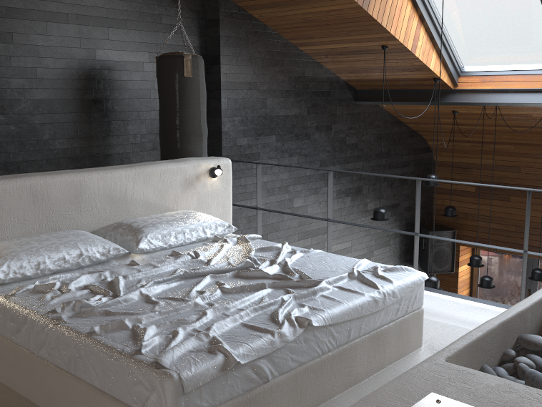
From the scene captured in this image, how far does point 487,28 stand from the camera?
675 cm

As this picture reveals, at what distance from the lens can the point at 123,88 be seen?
598 centimetres

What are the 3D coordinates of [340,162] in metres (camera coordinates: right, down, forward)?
(0.91, -0.53, 8.30)

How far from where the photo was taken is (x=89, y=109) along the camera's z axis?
18.8 ft

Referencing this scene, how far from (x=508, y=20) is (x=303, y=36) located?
2.17 meters

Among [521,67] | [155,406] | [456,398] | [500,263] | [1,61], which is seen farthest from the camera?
[500,263]

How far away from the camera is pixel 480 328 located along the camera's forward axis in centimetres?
277

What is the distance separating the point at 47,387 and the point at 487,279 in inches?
234

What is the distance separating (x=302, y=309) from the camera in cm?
285

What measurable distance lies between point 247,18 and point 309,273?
4.11m

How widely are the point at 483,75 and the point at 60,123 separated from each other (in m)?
4.69

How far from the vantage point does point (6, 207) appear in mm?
3728

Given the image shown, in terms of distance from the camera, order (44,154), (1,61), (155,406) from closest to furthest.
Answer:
(155,406) < (1,61) < (44,154)

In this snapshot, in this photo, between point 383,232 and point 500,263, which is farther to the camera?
point 500,263

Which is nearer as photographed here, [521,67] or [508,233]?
[521,67]

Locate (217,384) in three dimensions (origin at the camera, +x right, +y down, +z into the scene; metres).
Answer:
(-0.20, 0.68, 2.38)

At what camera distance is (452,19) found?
6885 millimetres

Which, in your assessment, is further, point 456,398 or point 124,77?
point 124,77

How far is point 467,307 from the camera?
4.80 meters

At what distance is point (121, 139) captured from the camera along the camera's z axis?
6.03 meters

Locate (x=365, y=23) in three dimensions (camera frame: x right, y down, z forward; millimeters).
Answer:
(945, -1795, 6311)

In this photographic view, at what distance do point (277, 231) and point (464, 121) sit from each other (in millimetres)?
3093

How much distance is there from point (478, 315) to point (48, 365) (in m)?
3.09
